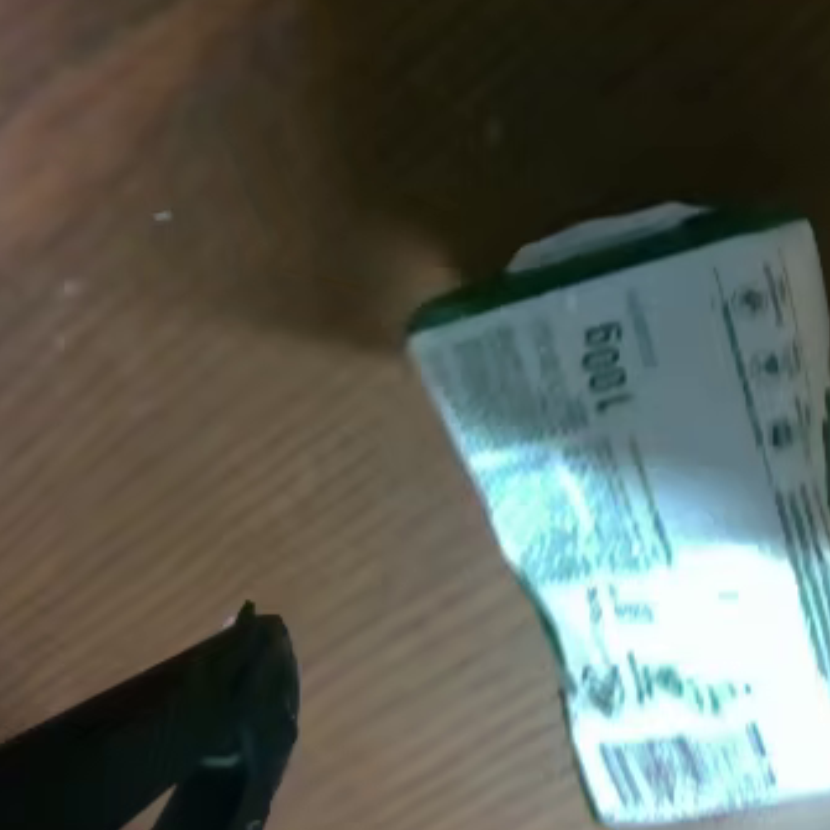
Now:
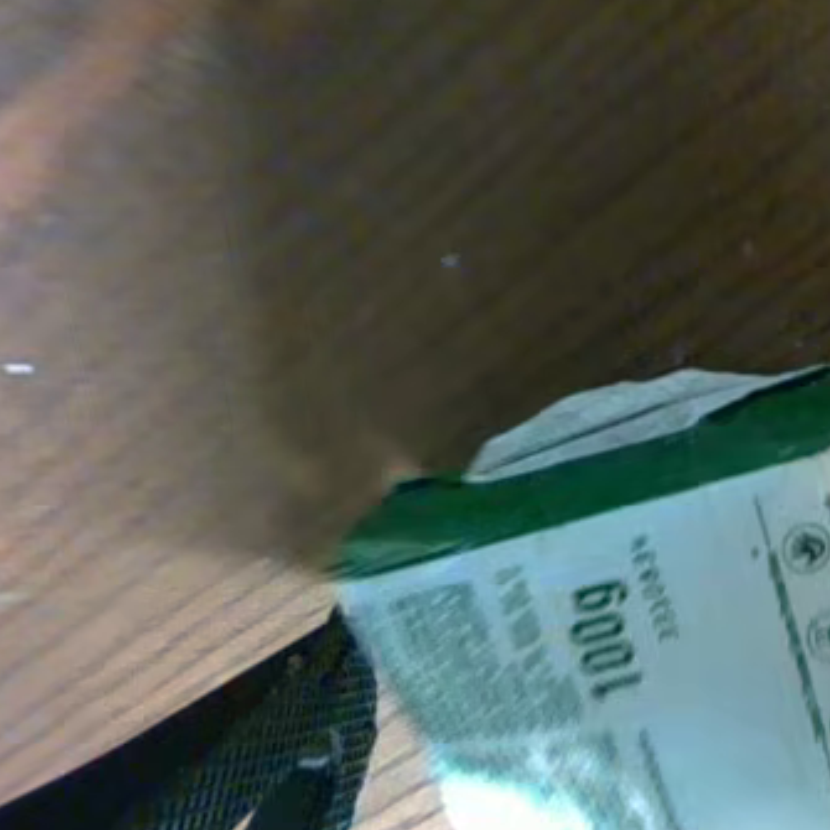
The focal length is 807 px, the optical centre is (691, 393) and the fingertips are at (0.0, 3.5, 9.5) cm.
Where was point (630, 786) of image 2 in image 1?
[622, 479]
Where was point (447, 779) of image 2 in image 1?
[493, 481]
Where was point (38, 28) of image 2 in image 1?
out of view
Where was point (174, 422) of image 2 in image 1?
[281, 255]
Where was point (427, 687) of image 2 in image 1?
[478, 409]
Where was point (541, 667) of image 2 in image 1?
[559, 389]
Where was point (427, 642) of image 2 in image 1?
[479, 375]
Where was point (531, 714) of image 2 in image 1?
[551, 426]
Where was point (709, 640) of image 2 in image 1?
[680, 368]
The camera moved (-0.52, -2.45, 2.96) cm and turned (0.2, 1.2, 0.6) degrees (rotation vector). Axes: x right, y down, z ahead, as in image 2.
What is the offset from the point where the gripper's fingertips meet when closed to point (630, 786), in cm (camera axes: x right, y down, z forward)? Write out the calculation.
Same point in image 1: (622, 479)
Lens distortion: small
Corrected for the turn = (622, 479) rotated by (-0.2, -1.2, -0.6) degrees = (606, 483)
Parallax in y = 483 - 786 = -303 px
Pixels from centre = 483 - 393 = 90 px
Depth = (focal length * move down - pixels from centre * move ahead) / parallax = (807 * (-2.45) - 90 * 2.96) / (-303) = (-1977.15 - 266.4) / (-303) = -2243.55 / (-303) = 7.4 cm
Right of the camera = (x - centre x) * depth / focal length = (630 - 691) * 7.4 / 807 = -0.6 cm
Down from the camera = (y - centre y) * depth / focal length = (786 - 393) * 7.4 / 807 = 3.6 cm
From the fingertips = (right, down, depth) - fingertips = (-0.6, 3.6, 7.4) - (0.0, 3.5, 9.5) = (-0.6, 0.1, -2.1) cm
Between the fingers? yes
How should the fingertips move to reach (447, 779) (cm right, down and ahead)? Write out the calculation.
Same point in image 1: (493, 481)
Lens distortion: small
Corrected for the turn = (493, 481) rotated by (-0.2, -1.2, -0.6) degrees = (476, 487)
Parallax in y = 487 - 779 = -292 px
Pixels from centre = 487 - 393 = 94 px
Depth = (focal length * move down - pixels from centre * move ahead) / parallax = (807 * (-2.45) - 94 * 2.96) / (-292) = (-1977.15 - 278.24) / (-292) = -2255.39 / (-292) = 7.7 cm
Right of the camera = (x - centre x) * depth / focal length = (447 - 691) * 7.7 / 807 = -2.3 cm
Down from the camera = (y - centre y) * depth / focal length = (779 - 393) * 7.7 / 807 = 3.7 cm
From the fingertips = (right, down, depth) - fingertips = (-2.3, 3.7, 7.7) - (0.0, 3.5, 9.5) = (-2.3, 0.2, -1.8) cm
Between the fingers? maybe
